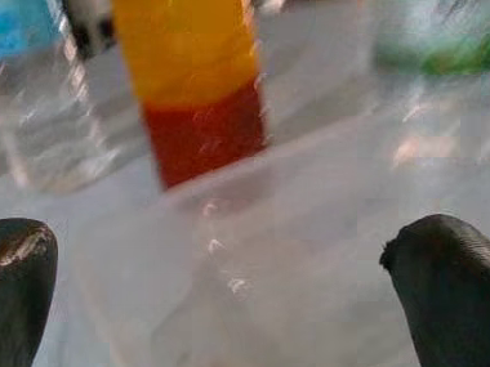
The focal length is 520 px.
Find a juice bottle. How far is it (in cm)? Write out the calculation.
Pixel: (185, 37)
Edge pixels: (122, 50), (251, 18)
Span in the image = sqrt((251 - 122)^2 + (50 - 18)^2) = 133 px
Physical span ≈ 6.0 cm
Distance from the camera = focal length * physical span / span in the image = 520 * 6.0 / 133 = 23.5 cm
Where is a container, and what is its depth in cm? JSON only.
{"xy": [255, 334], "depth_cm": 18.3}
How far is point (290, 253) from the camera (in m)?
0.218
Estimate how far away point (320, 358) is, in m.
0.165
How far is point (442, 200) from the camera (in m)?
0.222
